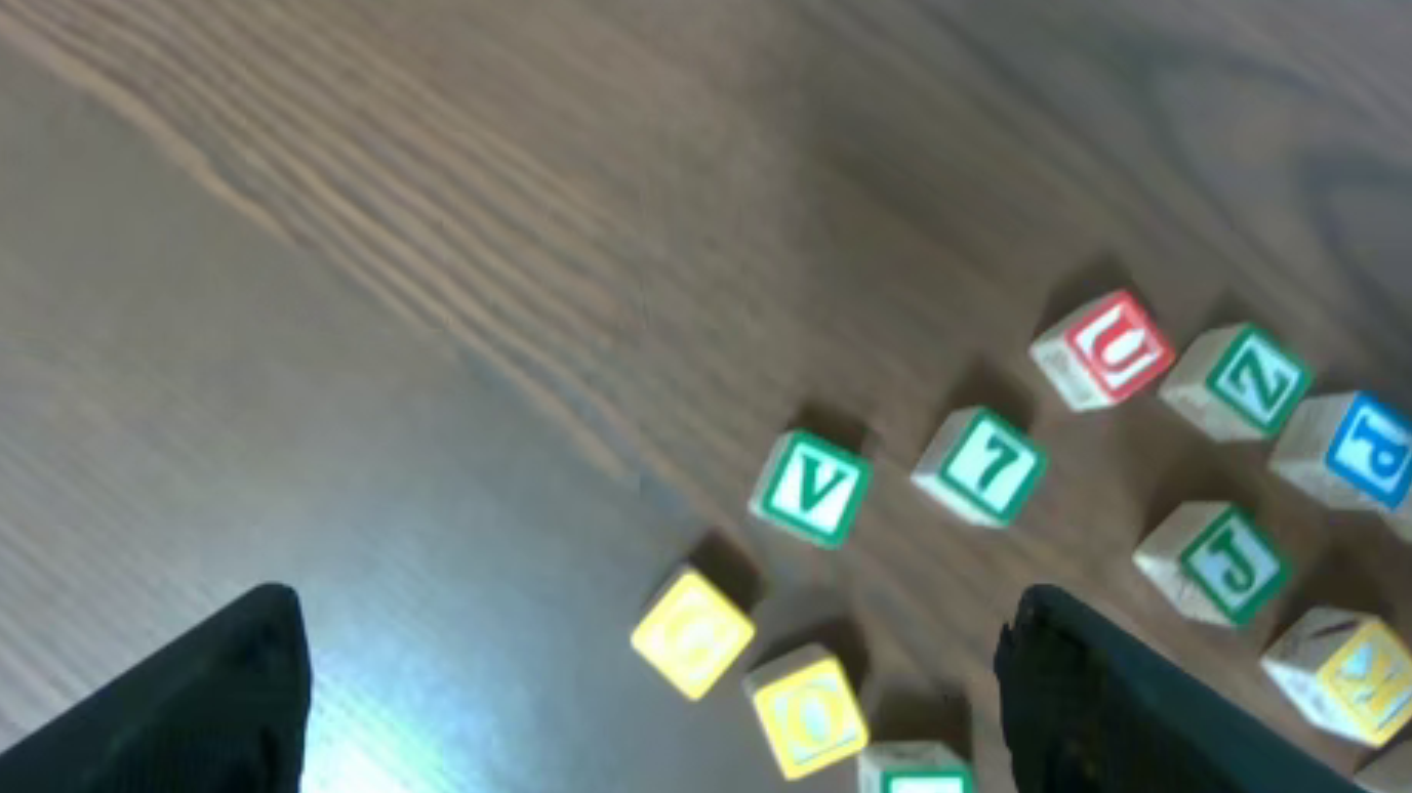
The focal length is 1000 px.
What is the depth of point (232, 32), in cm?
39.3
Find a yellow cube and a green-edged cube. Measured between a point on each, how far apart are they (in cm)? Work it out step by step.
Yellow cube: pixel (690, 634), depth: about 32.6 cm
Green-edged cube: pixel (813, 481), depth: about 33.6 cm
Offset across the image: about 6.4 cm
Depth offset = 33.6 - 32.6 = 1.0 cm
Straight-line distance = sqrt(offset across the image^2 + depth offset^2) = sqrt(6.4^2 + 1.0^2) = 6.5 cm
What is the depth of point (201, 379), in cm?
36.7
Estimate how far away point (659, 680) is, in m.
0.35
